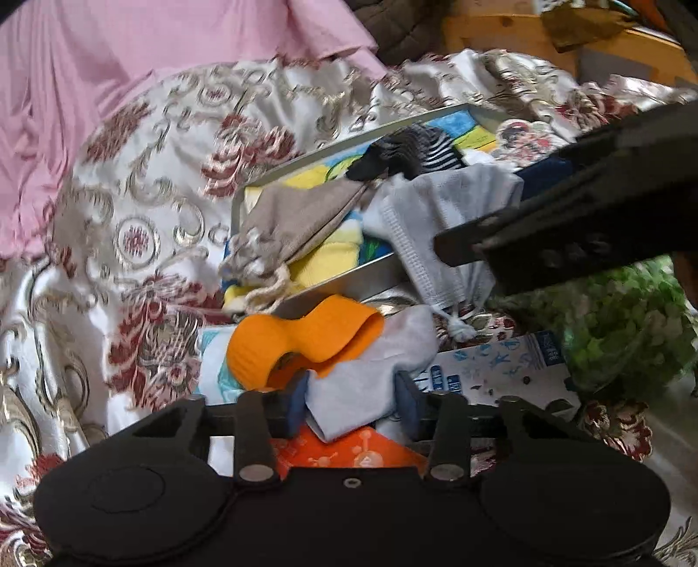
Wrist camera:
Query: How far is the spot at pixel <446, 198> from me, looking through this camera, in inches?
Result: 7.0 in
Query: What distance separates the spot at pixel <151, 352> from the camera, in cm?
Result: 23.2 cm
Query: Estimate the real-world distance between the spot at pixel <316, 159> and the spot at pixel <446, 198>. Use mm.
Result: 273 mm
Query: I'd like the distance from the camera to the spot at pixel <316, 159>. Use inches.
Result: 15.6 in
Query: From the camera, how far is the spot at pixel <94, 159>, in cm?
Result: 37.7 cm
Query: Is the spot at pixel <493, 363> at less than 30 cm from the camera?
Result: yes
